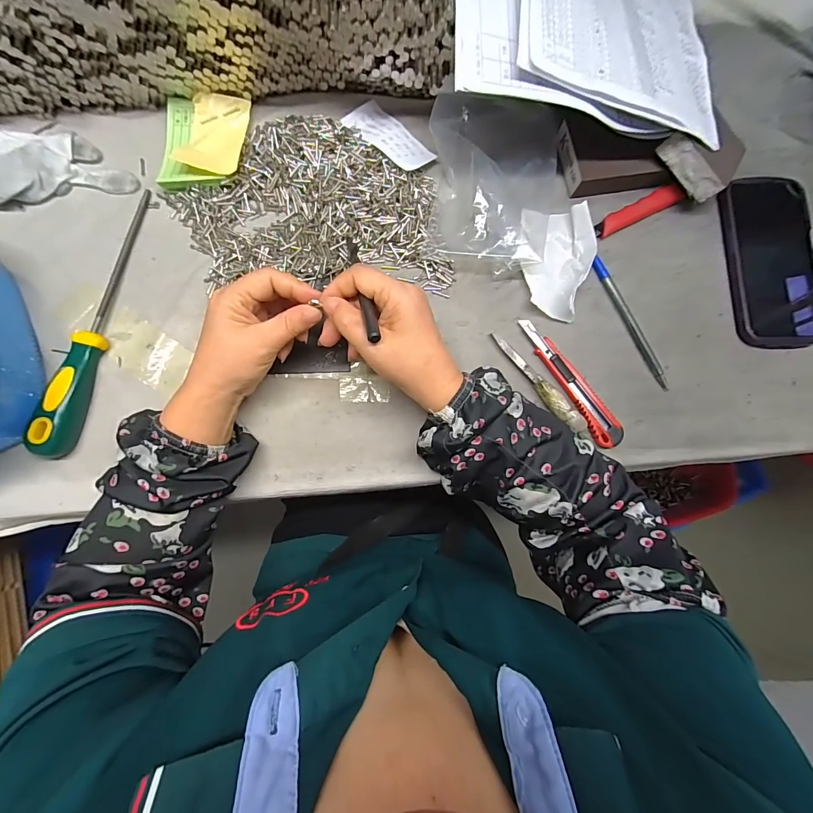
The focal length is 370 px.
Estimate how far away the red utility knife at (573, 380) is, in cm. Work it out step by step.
Edge pixels: (527, 320), (614, 447)
Physical size across the view ≈ 14.0 cm
Size in the image = √((614 − 527)² + (447 − 320)²) = 154 px
Depth = focal length × physical size ÷ size in the image = 370 × 14.0 ÷ 154 = 33.6 cm
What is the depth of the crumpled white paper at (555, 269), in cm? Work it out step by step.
Edge pixels: (585, 200), (545, 314)
Physical size across the view ≈ 11.2 cm
Size in the image = √((585 − 545)² + (314 − 200)²) = 121 px
Depth = focal length × physical size ÷ size in the image = 370 × 11.2 ÷ 121 = 34.2 cm
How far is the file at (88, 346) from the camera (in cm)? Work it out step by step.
Edge pixels: (150, 191), (25, 448)
Physical size across the view ≈ 25.0 cm
Size in the image = √((150 − 25)² + (448 − 191)²) = 286 px
Depth = focal length × physical size ÷ size in the image = 370 × 25.0 ÷ 286 = 32.3 cm
